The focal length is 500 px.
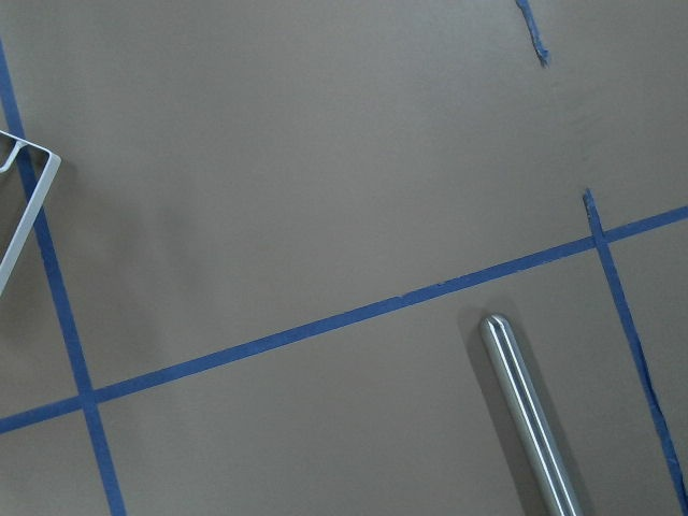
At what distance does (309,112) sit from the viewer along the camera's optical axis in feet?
1.25

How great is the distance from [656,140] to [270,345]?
35.0 cm

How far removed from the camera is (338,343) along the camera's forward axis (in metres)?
0.37

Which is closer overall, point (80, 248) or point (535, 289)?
point (80, 248)

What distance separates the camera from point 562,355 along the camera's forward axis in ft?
1.26

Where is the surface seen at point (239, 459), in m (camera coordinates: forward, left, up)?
(0.358, 0.075, -0.142)

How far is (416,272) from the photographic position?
0.38 meters

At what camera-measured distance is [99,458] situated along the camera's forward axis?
35.0 cm

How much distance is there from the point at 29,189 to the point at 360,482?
320 millimetres

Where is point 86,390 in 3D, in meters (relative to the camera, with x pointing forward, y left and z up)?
(0.353, 0.182, -0.092)

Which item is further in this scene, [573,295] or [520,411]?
[573,295]

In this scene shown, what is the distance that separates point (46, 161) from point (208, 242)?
129mm

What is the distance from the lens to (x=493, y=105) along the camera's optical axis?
0.40 m

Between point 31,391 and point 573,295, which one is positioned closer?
point 31,391

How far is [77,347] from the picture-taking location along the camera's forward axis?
13.95 inches

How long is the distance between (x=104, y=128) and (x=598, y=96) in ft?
1.26

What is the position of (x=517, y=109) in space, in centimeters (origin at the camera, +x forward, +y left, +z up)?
(39.8, -13.8, 12.1)

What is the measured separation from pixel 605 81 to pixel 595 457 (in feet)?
0.98

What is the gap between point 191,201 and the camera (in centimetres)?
36.9

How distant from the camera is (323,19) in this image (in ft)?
1.28

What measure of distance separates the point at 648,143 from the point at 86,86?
0.44m
